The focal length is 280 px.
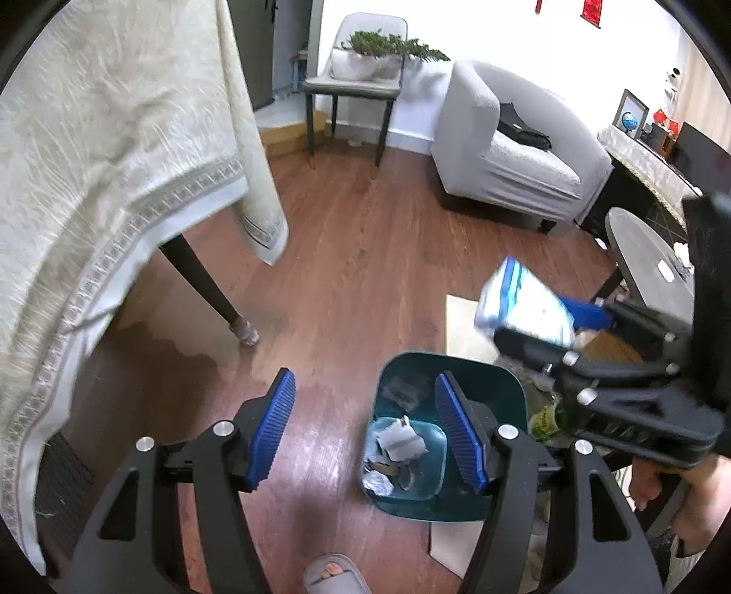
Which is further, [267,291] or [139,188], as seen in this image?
[267,291]

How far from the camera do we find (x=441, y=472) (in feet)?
1.66

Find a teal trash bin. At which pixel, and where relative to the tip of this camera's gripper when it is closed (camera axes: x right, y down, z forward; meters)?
(484, 379), offset (0.188, 0.085, 0.264)

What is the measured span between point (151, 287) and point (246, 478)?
925 millimetres

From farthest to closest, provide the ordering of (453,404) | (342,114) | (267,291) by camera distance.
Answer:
1. (342,114)
2. (267,291)
3. (453,404)

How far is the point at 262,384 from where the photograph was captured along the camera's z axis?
23.43 inches

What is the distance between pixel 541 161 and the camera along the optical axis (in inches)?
32.28

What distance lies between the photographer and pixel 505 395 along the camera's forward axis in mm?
374

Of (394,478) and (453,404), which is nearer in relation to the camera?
(453,404)

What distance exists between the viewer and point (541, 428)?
15.59 inches

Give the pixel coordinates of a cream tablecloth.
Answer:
(92, 183)

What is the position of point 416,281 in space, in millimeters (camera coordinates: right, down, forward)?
(162, -65, 840)

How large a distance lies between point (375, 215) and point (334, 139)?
2.650 feet

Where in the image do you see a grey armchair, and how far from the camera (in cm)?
(512, 151), 80.9 cm

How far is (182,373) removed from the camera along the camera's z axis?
22.63 inches

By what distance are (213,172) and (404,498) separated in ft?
2.06

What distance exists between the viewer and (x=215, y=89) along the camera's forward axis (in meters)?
0.19

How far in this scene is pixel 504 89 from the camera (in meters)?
0.96

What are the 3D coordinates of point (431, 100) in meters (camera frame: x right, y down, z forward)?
(0.375, -1.107, 1.216)

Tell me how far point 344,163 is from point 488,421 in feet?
4.60

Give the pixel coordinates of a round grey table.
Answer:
(649, 256)
